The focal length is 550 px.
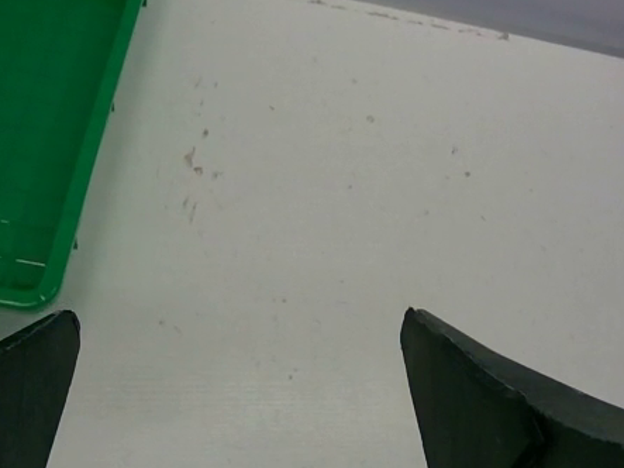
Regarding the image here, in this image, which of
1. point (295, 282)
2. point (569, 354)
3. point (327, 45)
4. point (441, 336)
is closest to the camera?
point (441, 336)

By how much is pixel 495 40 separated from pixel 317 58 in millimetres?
237

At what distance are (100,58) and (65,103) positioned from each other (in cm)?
5.7

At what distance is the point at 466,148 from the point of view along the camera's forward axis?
55.6cm

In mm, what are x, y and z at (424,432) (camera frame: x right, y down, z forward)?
(27, 47, 134)

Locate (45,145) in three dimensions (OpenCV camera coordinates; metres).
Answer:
(-0.208, -0.069, 0.414)

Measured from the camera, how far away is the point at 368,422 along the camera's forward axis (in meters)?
0.41

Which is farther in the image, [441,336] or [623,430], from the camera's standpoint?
[441,336]

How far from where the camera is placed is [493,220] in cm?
52.6

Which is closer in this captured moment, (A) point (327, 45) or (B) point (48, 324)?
(B) point (48, 324)

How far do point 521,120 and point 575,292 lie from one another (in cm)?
19.4

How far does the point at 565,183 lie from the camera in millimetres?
578

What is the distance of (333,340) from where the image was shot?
1.390 feet

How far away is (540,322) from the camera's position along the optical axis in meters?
0.49

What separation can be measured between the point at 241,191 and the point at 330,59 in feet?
0.61

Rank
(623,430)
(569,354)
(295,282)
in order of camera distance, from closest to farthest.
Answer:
(623,430) → (295,282) → (569,354)

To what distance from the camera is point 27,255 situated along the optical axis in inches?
14.76

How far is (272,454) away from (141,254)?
171 millimetres

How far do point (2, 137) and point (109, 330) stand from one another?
17.5 centimetres

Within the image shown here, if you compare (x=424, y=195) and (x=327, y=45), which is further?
(x=327, y=45)

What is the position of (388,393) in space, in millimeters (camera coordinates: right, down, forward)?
(57, 121, 420)

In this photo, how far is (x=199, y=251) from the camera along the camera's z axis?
1.377ft

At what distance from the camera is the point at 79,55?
18.06 inches
